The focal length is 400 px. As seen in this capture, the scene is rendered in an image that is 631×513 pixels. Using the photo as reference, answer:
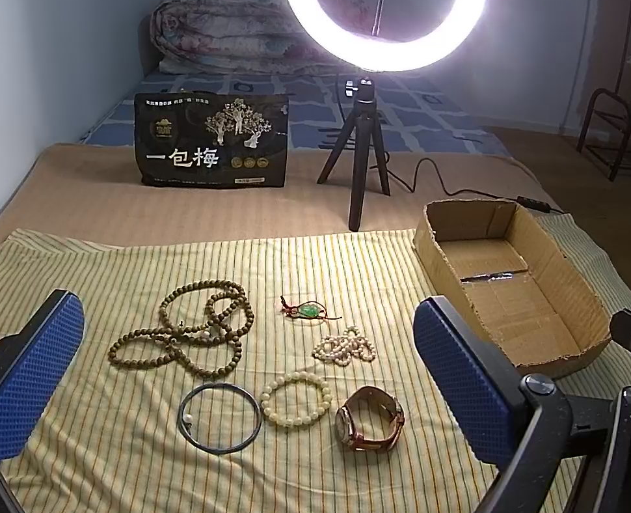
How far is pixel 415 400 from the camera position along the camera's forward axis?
0.353 meters

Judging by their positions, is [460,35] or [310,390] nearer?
[310,390]

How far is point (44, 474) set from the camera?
23.6 cm

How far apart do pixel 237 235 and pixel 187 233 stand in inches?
2.58

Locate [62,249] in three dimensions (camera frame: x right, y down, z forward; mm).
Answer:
(-316, 2, 436)

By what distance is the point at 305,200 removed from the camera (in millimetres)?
603

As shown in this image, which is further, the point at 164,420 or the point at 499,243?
the point at 499,243

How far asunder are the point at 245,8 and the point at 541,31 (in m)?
1.561

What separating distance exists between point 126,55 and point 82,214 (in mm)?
704

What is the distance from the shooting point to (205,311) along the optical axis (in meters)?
0.410

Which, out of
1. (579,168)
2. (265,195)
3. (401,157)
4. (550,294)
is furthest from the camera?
(579,168)

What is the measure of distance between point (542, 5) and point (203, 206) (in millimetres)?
1995

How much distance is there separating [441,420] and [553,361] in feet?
0.376

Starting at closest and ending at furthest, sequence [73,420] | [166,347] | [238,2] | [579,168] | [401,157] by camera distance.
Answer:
1. [73,420]
2. [166,347]
3. [401,157]
4. [238,2]
5. [579,168]

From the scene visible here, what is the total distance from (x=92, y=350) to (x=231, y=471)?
17.9 centimetres

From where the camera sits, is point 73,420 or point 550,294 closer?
point 73,420

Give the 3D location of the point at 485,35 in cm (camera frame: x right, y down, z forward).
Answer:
(87.5, -100.0, 160.3)

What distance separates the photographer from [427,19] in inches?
16.33

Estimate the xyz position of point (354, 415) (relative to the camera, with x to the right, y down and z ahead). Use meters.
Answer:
(0.039, 0.141, 0.337)

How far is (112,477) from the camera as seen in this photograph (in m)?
0.256

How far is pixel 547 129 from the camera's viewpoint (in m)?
1.940

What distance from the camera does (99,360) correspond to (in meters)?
0.336

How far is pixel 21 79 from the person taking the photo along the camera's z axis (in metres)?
0.482
